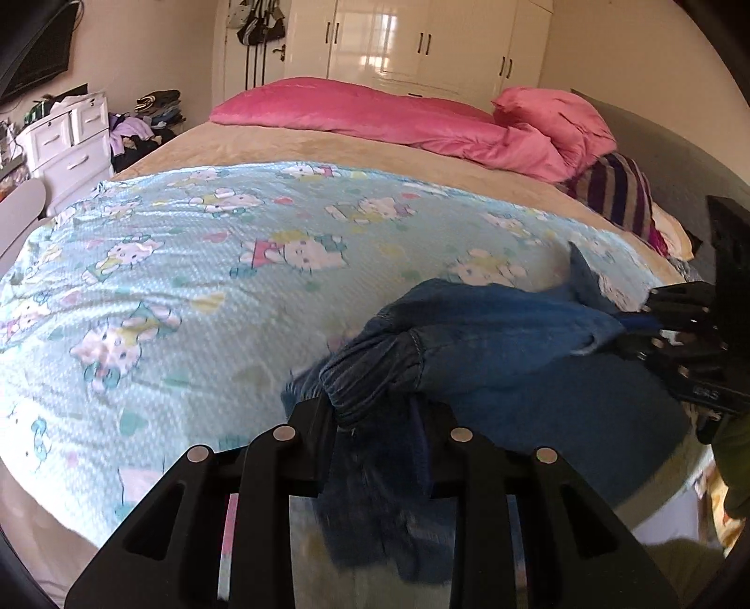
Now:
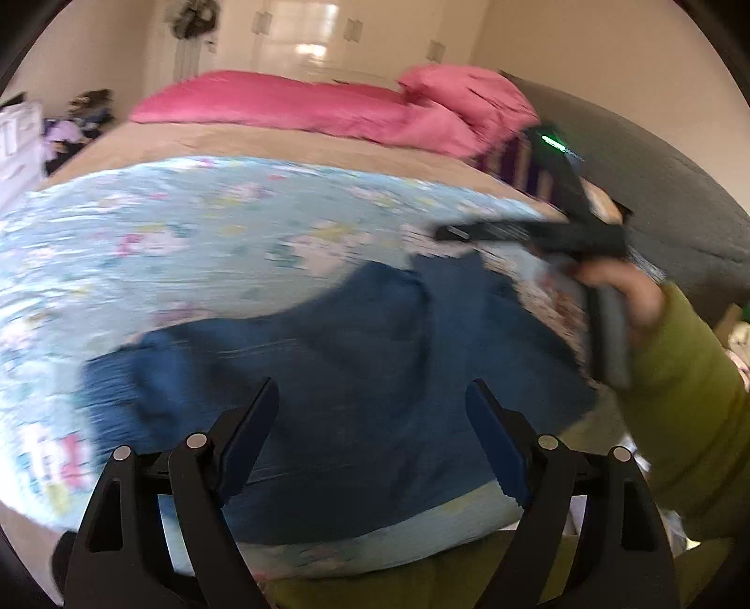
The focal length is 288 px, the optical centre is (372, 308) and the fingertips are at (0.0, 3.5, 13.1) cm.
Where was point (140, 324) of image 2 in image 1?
[314, 355]
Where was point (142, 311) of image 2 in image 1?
[312, 337]
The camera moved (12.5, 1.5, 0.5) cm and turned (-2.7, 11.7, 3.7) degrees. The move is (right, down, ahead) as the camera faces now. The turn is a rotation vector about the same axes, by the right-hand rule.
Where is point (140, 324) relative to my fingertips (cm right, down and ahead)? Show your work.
Match in image 1: (314, 355)
Lens distortion: too large to triangulate
Depth by eye ~ 20.1 cm
Right of the camera ~ -21.3 cm
Down from the camera ~ 1.5 cm
Offset = (right, down, depth) - fingertips = (-21.3, 1.5, 20.1) - (0.0, 3.5, 13.1) = (-21.3, -2.0, 7.0) cm
Would closing now pinch that exact spot? no
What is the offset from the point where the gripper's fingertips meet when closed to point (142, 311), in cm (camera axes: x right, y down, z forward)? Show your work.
Match in image 1: (312, 337)
Lens distortion: too large to triangulate
Depth by eye ~ 21.0 cm
Right of the camera ~ -21.9 cm
Down from the camera ~ 0.3 cm
Offset = (right, down, depth) - fingertips = (-21.9, 0.3, 21.0) - (0.0, 3.5, 13.1) = (-21.9, -3.2, 7.9) cm
Would closing now pinch that exact spot? no
